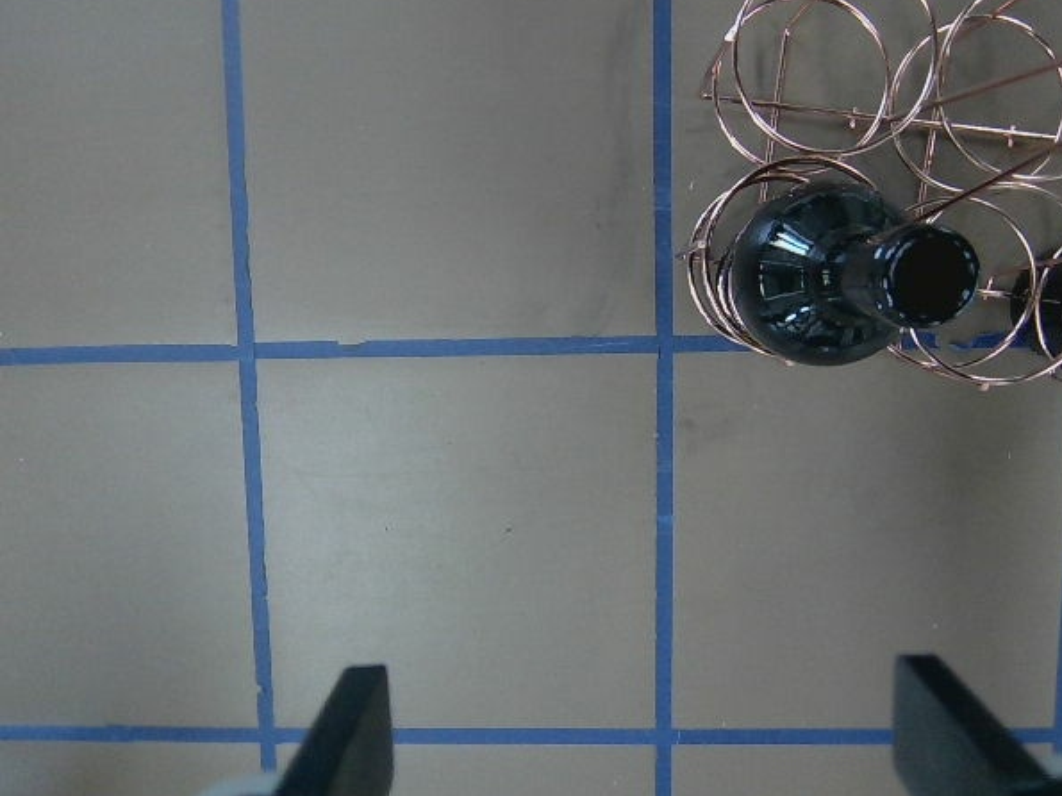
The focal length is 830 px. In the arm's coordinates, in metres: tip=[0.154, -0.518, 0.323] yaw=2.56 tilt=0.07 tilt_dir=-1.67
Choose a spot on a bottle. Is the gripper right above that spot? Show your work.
Bottle: at (834, 270)
Spot straight below the gripper: (617, 446)
Gap right in the picture ~ 0.072 m
Gap up in the picture ~ 0.084 m
Picture right, in the arm's axes = (cos(yaw), sin(yaw)) = (cos(2.56), sin(2.56)) = (-0.836, 0.549)
Picture up, in the arm's axes = (-sin(yaw), cos(yaw)) = (-0.549, -0.836)
Move = gap right * picture right + gap up * picture up = 0.072 * (-0.836, 0.549) + 0.084 * (-0.549, -0.836) = (-0.106, -0.031) m
New position = tip + move = (0.154, -0.518) + (-0.106, -0.031) = (0.048, -0.549) m
Distance to move = sqrt((-0.106)**2 + (-0.031)**2) = 0.110 m
Lined up (within 0.02 m)? 0.110 >= 0.02, so no
